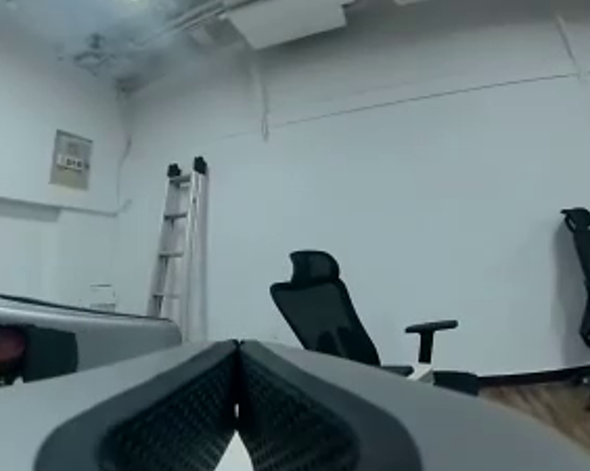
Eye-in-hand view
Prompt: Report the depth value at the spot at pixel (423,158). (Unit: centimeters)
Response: 212

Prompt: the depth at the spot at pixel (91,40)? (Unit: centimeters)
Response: 195

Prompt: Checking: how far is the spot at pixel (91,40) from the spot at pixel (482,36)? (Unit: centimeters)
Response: 312

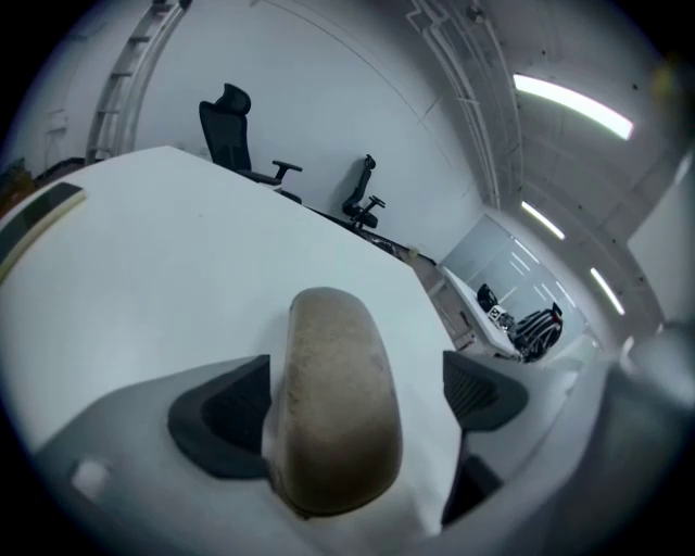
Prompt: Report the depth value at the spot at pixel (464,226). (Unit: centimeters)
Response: 395

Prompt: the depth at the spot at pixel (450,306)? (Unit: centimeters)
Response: 269

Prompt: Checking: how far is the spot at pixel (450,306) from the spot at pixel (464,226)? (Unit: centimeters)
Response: 266

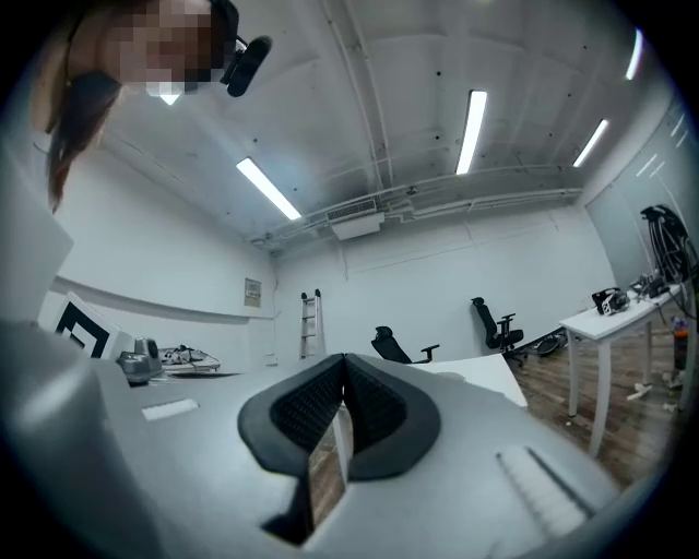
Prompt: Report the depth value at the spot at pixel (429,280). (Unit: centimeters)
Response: 265

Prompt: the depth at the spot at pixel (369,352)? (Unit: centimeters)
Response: 263

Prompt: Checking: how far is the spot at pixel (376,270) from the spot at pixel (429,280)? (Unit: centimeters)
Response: 96

